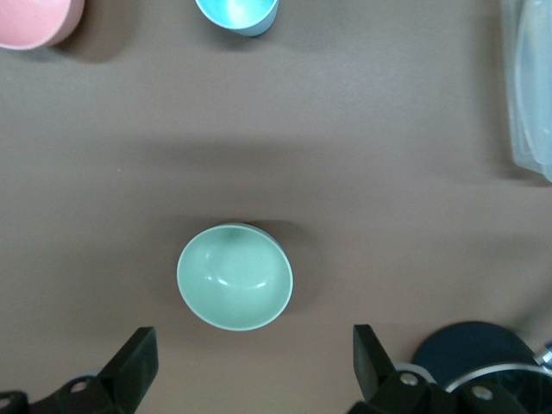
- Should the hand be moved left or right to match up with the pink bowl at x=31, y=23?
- left
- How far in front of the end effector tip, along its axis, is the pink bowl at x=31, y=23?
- approx. 22.8 centimetres
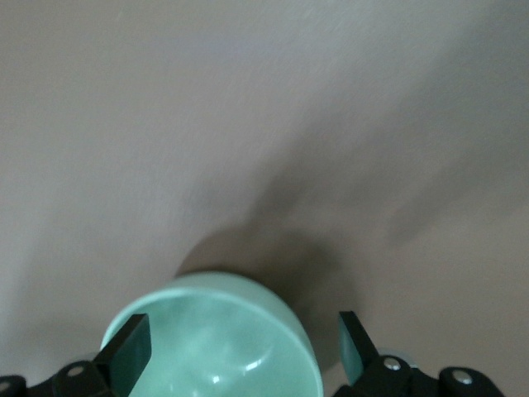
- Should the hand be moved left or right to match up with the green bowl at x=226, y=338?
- left
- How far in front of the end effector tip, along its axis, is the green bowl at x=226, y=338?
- approx. 5.6 centimetres
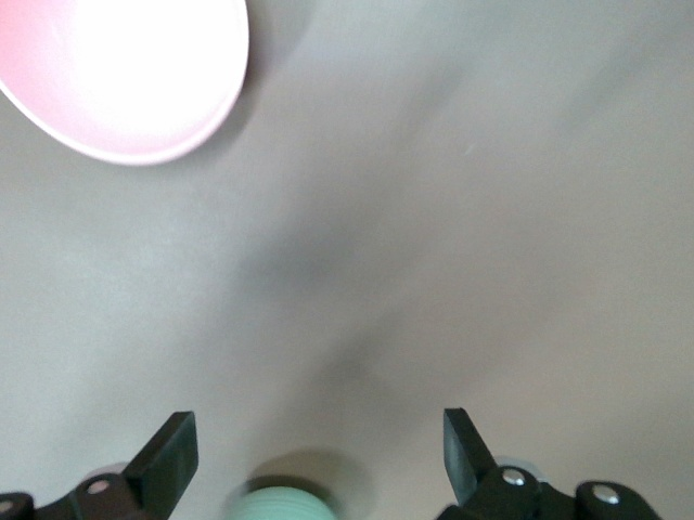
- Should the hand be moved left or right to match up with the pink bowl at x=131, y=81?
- left
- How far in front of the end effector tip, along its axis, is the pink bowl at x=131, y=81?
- approx. 10.2 centimetres
